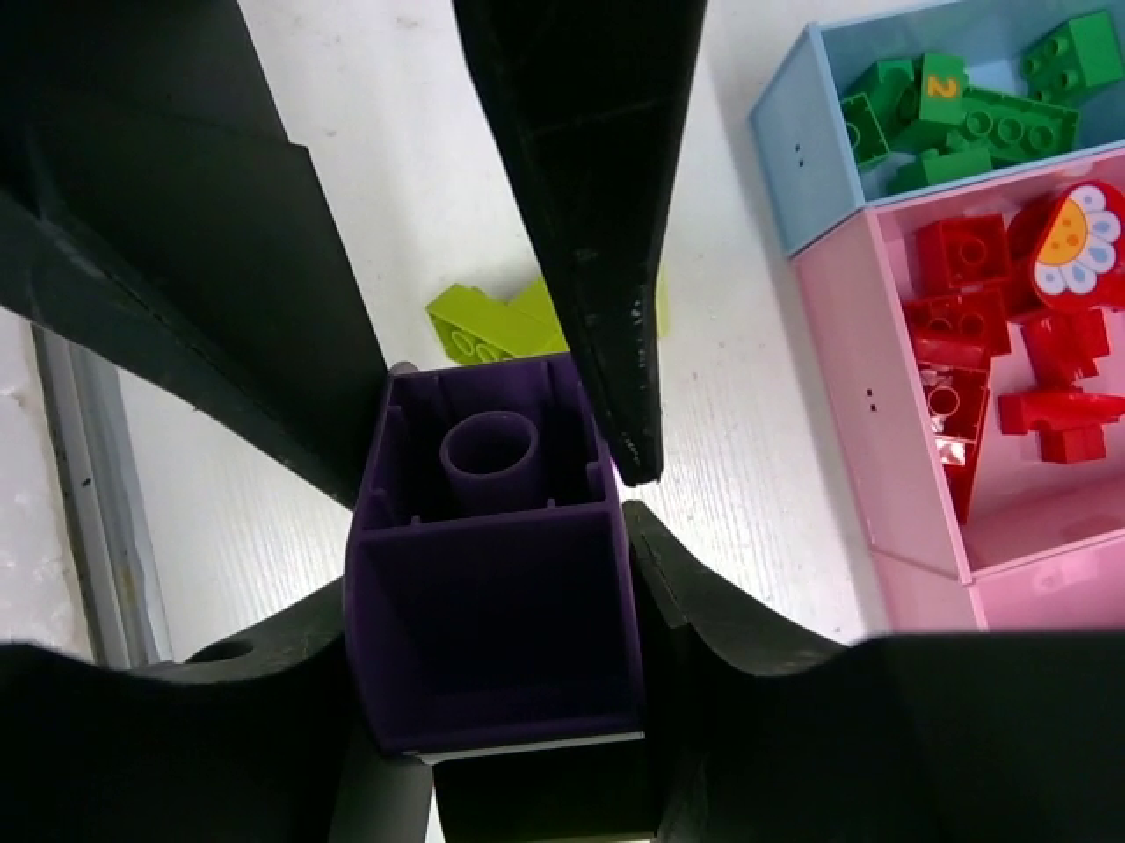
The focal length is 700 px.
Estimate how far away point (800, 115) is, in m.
0.287
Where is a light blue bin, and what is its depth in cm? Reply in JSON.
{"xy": [818, 188], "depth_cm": 28.7}
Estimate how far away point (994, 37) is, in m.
0.311
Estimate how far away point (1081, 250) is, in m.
0.307
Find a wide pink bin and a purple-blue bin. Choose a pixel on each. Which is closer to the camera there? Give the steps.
Wide pink bin: at (1037, 557), depth ≈ 26.8 cm
Purple-blue bin: at (489, 615), depth ≈ 9.2 cm
Comparison: 9.2 < 26.8
Closer to the camera: purple-blue bin
